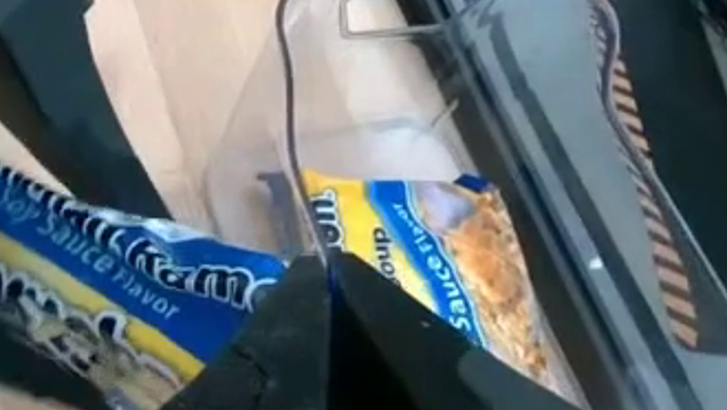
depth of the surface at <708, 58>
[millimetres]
2261 millimetres

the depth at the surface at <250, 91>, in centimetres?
33.0 centimetres

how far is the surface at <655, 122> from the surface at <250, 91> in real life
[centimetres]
183.6 centimetres

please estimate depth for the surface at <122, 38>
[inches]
12.1 inches

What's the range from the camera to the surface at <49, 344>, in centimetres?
13.5 centimetres

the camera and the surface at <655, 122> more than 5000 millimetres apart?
No

